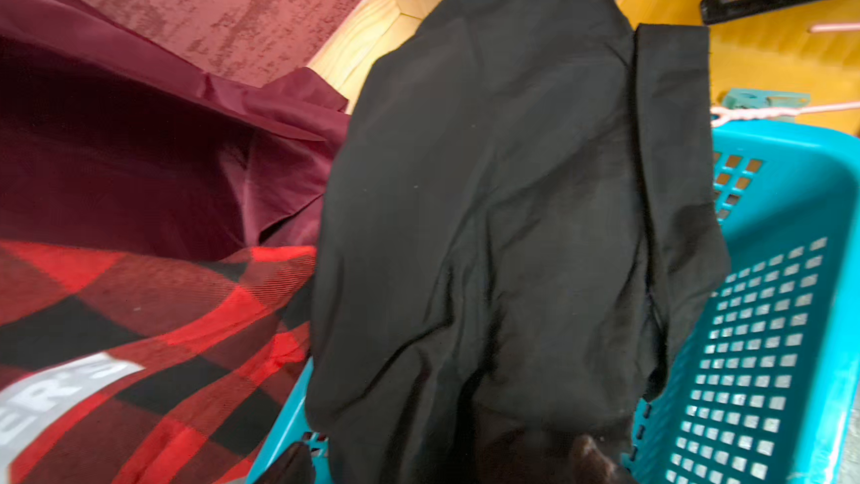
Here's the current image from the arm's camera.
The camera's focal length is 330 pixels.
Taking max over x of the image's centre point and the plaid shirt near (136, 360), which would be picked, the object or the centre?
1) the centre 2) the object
1)
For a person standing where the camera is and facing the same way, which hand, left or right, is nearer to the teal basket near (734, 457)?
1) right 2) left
1)
